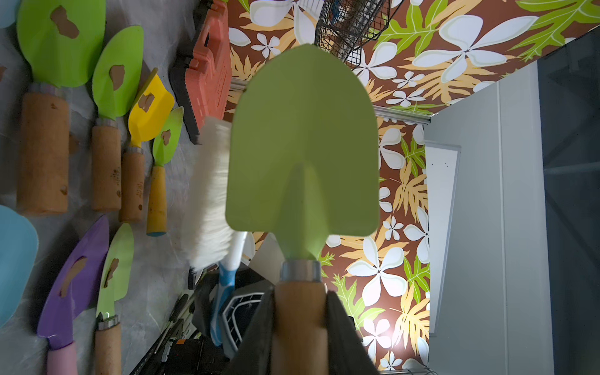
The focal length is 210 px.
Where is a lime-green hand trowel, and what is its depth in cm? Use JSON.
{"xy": [167, 139], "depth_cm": 36.6}
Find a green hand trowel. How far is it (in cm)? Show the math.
Position in the image: (309, 198)
Opposite edges: (226, 208), (378, 210)
Size in pixels = sqrt((378 - 226)**2 + (210 - 208)**2) = 152 px
Actual size ~ 7.0 cm
Distance from the camera = focal length * actual size / size in pixels = 210 * 7.0 / 152 = 9.7 cm
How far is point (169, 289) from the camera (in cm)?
46.1
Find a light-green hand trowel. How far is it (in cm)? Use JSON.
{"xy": [119, 257], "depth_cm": 27.0}
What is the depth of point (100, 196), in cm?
19.9
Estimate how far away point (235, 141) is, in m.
0.103
